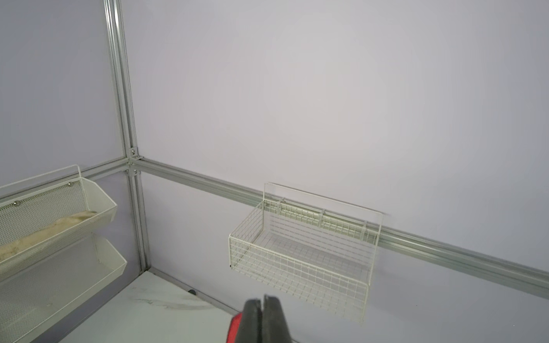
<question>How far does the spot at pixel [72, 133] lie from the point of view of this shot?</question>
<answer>The spot at pixel [72, 133] appears at a camera distance of 658 millimetres.</answer>
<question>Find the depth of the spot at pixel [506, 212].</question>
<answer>The estimated depth of the spot at pixel [506, 212] from the camera is 464 millimetres.</answer>
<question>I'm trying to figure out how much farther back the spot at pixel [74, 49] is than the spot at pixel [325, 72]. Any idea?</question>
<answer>The offset in depth of the spot at pixel [74, 49] relative to the spot at pixel [325, 72] is 114 millimetres.</answer>
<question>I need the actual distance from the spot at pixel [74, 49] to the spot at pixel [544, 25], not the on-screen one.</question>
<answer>Measured in 3D, the distance from the spot at pixel [74, 49] to the spot at pixel [544, 25] is 918 millimetres.</answer>
